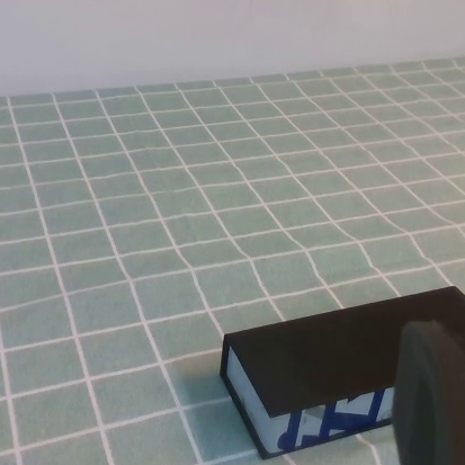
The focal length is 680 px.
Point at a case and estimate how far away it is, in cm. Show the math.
Location: (334, 360)
Edges: (345, 308), (371, 428)
Size in pixels = √((371 − 345)² + (428 − 308)²) = 123 px
Actual size ≈ 7.4 cm
Distance from the camera = focal length × actual size ÷ size in pixels = 680 × 7.4 ÷ 123 = 40.9 cm
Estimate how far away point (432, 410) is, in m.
0.081
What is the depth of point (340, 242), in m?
0.560
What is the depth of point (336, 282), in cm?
52.0
